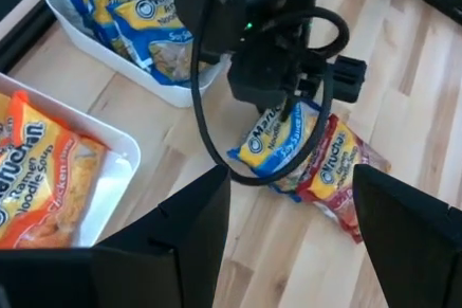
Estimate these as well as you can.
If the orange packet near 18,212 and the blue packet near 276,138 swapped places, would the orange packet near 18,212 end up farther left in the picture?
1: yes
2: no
2: no
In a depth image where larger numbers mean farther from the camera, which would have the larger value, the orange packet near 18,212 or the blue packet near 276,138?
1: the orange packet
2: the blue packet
2: the blue packet
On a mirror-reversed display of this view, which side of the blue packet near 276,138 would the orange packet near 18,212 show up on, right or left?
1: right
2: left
1: right
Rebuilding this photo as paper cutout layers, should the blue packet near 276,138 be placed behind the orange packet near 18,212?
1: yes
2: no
1: yes
